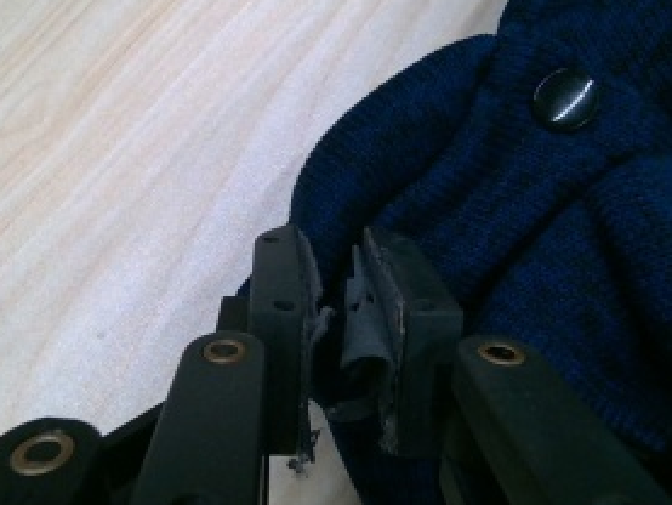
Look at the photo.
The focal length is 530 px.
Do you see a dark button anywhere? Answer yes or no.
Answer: yes
